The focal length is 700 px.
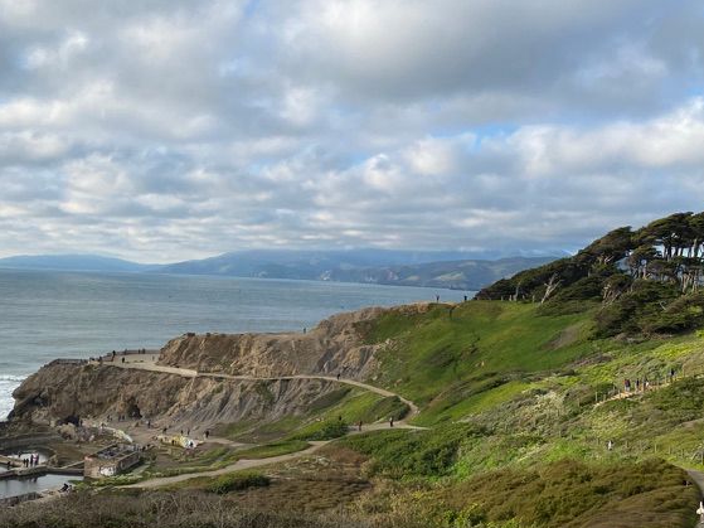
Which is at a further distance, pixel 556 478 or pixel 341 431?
pixel 341 431

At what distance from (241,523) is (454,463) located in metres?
25.0

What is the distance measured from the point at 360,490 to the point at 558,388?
57.4 ft

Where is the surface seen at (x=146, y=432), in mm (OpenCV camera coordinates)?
(-19783, 16045, 67782)

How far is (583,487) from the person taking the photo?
22255 millimetres

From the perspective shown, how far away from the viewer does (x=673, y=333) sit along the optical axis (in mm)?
54837

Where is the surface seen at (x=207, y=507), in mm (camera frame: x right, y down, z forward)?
(-2961, 4868, 14518)

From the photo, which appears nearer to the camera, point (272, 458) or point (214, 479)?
point (214, 479)

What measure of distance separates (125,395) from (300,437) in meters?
30.3

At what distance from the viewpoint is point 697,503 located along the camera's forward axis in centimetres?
1965

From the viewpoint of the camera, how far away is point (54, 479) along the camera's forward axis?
158 feet

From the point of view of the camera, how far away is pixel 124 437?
215ft

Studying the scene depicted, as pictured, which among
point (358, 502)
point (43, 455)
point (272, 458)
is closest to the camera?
point (358, 502)

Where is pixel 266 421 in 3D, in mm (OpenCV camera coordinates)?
(-8324, 14829, 68106)

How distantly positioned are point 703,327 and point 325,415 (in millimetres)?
31448

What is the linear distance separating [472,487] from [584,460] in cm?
432

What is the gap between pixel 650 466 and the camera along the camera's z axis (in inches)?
899

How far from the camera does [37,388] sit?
75622 mm

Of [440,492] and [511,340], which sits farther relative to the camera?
[511,340]

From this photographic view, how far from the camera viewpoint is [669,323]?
179ft

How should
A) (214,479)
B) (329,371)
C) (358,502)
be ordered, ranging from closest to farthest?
(358,502) → (214,479) → (329,371)

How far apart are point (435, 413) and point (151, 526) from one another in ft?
140

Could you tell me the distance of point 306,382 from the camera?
73015mm
